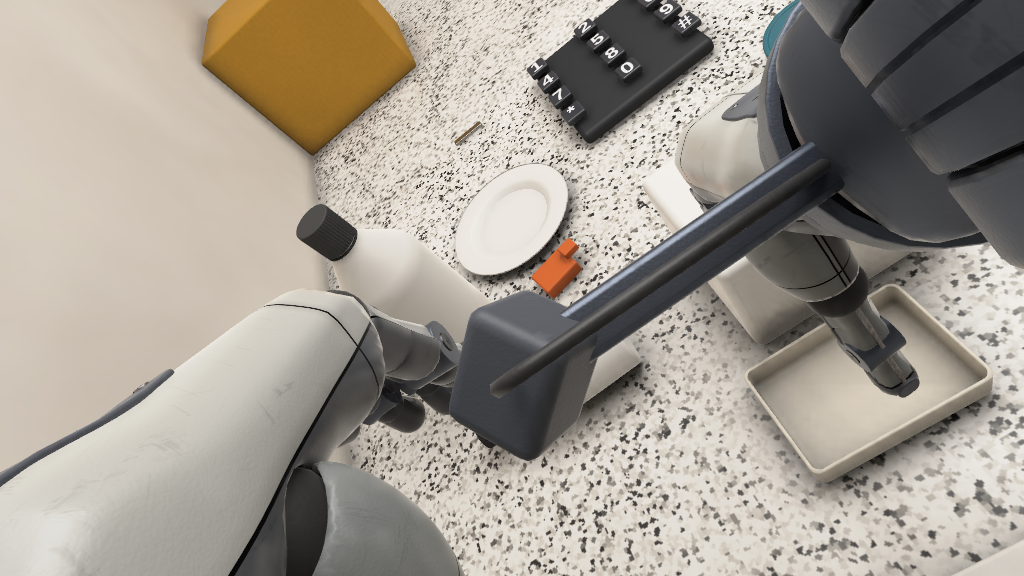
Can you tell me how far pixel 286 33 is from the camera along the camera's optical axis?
1105mm

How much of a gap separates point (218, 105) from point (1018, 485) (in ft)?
3.857

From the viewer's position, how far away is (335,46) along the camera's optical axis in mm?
1146

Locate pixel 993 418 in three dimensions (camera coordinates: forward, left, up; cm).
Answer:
(42.4, -34.2, -9.3)

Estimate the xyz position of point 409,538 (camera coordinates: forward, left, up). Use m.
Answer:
(0.097, 0.017, -0.041)

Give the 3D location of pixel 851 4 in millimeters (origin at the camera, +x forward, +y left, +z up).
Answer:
(75, -43, 36)

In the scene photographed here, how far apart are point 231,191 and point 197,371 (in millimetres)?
915

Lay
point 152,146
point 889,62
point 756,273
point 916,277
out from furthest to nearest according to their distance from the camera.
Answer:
1. point 152,146
2. point 916,277
3. point 756,273
4. point 889,62

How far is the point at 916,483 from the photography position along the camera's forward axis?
1.409 ft

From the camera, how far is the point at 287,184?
3.601 feet

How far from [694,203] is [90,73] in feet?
2.646

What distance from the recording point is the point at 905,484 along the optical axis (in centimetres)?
43.3

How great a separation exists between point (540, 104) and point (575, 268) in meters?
0.342

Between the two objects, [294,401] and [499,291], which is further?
[499,291]

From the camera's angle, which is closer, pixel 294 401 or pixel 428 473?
pixel 294 401

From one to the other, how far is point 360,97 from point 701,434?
0.993 metres

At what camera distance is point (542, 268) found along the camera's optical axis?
716mm

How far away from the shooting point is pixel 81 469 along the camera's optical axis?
72 millimetres

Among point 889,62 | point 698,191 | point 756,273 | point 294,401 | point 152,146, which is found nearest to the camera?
point 889,62

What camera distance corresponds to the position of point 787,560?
45.0cm

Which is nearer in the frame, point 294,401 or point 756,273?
point 294,401

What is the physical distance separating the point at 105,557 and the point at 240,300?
770mm

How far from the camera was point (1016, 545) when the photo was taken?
36.3 centimetres
